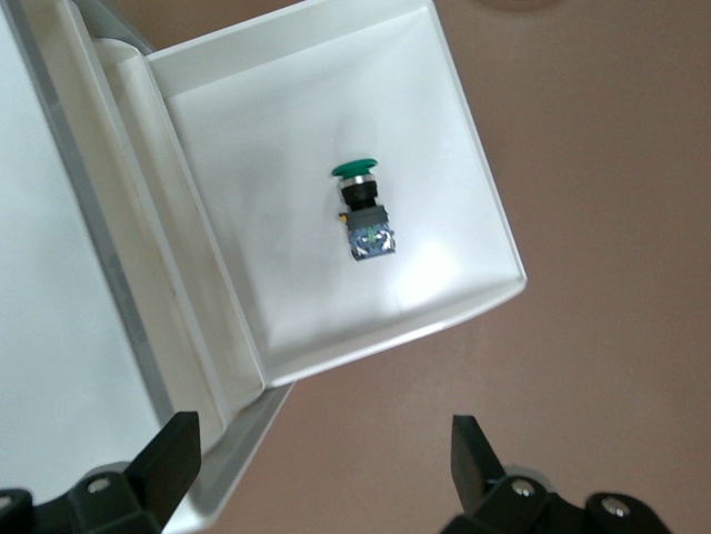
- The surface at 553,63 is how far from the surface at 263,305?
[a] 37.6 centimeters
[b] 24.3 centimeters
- [a]
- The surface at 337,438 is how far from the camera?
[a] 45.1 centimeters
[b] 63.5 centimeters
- [a]
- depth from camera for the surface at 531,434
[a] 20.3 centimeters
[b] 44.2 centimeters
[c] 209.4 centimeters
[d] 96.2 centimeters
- [b]
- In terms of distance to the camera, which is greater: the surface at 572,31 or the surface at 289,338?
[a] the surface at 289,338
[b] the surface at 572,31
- [b]
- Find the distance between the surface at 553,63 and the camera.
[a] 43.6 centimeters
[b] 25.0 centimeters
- [a]
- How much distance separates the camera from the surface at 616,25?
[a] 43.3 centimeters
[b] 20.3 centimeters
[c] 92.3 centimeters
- [a]
